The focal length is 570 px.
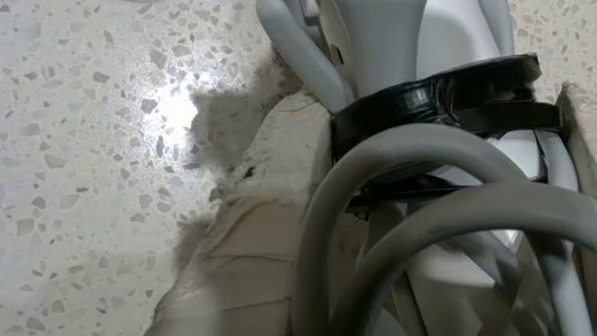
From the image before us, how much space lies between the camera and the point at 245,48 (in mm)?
189

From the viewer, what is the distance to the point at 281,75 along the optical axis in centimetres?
19.0

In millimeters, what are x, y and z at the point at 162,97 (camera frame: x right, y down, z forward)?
(-42, -22, 188)

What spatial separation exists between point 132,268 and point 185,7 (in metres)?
0.083

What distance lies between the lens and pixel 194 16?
7.38 inches

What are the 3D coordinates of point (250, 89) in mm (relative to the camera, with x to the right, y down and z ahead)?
(-15, -26, 190)

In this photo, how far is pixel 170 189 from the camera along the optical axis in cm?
19.0

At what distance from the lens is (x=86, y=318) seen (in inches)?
7.50

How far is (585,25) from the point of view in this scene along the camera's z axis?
0.649ft

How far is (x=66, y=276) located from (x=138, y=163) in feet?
0.130

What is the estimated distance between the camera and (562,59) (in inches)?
7.79

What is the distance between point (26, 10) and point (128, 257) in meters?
0.080

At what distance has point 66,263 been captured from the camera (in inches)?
7.43

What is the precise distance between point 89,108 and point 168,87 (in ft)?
0.077

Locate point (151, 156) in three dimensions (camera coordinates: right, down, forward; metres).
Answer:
(-0.045, -0.004, 0.189)

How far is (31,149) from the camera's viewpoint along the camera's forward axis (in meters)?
0.186
